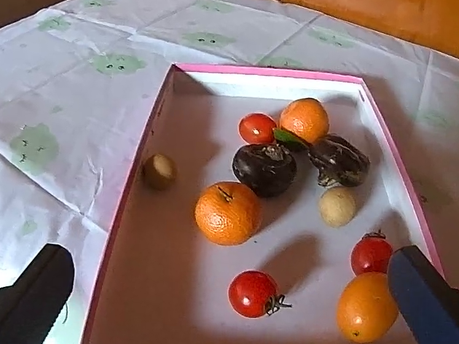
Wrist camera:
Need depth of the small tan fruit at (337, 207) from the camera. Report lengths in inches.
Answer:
9.1 inches, roughly.
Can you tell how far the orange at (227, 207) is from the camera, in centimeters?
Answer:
About 20.9 centimeters.
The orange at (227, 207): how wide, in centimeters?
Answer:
The orange at (227, 207): about 3.8 centimeters.
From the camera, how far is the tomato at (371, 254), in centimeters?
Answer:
Its depth is about 20.1 centimeters.
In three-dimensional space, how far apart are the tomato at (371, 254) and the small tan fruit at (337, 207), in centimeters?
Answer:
I get 4.1 centimeters.
